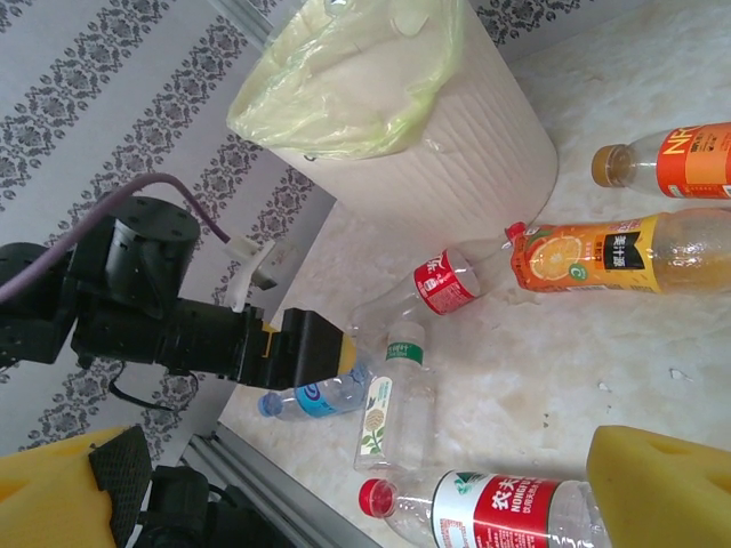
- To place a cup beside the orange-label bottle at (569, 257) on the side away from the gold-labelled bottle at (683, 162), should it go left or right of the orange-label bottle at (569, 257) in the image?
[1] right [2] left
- [2] left
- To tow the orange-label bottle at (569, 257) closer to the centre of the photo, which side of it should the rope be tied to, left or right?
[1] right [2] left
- [2] left
